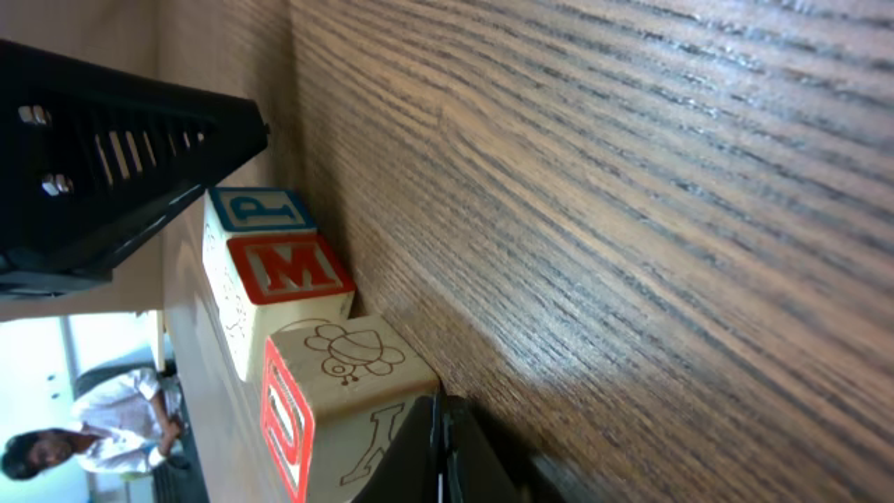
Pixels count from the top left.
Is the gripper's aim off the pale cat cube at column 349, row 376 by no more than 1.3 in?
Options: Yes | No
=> Yes
